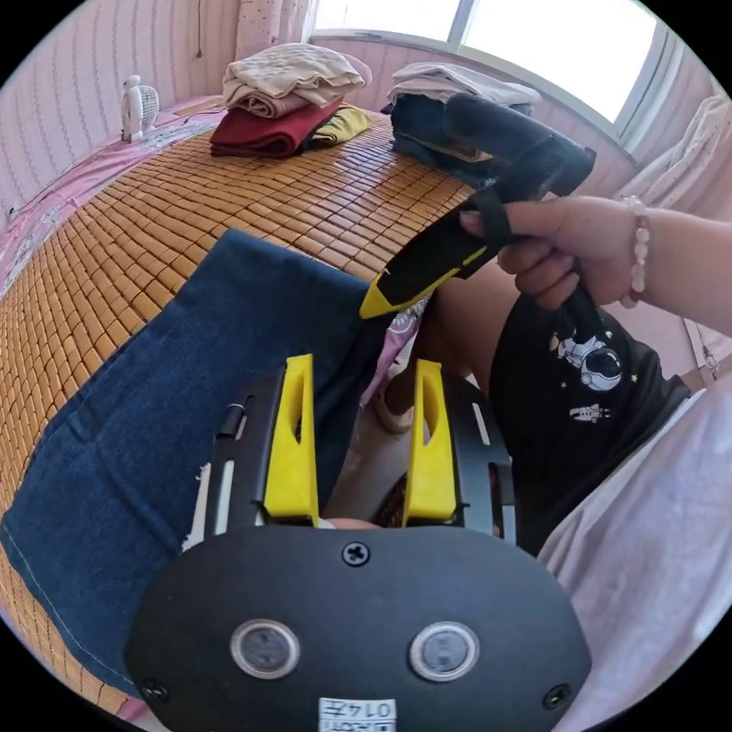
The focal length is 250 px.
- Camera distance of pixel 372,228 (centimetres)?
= 39.1
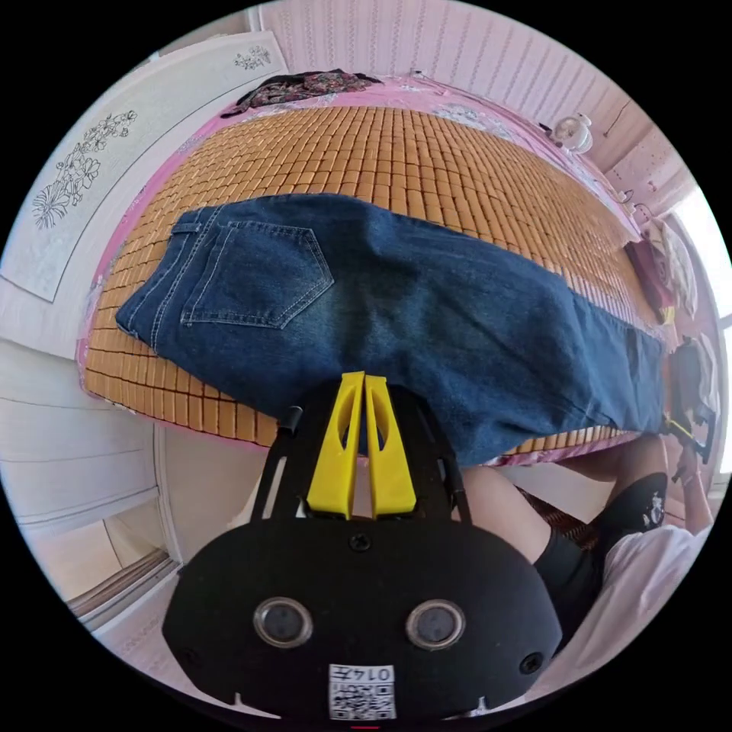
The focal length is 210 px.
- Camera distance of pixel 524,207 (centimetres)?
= 29.7
